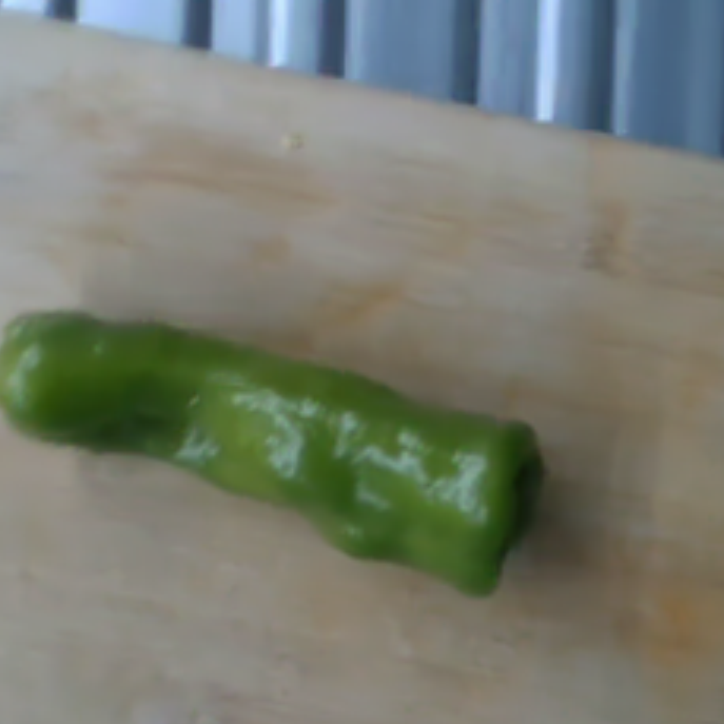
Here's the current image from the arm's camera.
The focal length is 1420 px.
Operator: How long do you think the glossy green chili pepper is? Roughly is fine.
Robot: Physically, the glossy green chili pepper is about 143 mm in length.
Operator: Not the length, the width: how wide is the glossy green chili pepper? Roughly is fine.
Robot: In reality, the glossy green chili pepper is 39 mm wide.
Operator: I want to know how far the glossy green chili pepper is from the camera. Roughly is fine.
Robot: The glossy green chili pepper has a depth from the camera of 361 mm.
